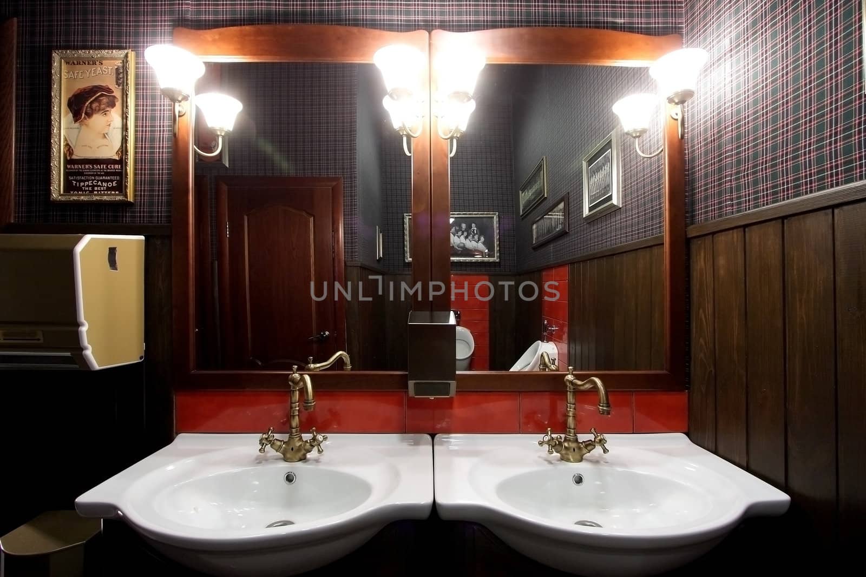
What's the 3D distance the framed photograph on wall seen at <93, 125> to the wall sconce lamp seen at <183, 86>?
1.0 feet
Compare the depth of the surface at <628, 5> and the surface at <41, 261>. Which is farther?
the surface at <628, 5>
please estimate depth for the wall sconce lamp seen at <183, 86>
4.1 feet
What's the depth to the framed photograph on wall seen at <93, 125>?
4.3 feet
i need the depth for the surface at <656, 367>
4.3 feet
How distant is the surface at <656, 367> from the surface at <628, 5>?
3.1 feet
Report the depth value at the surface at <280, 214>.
4.3 feet
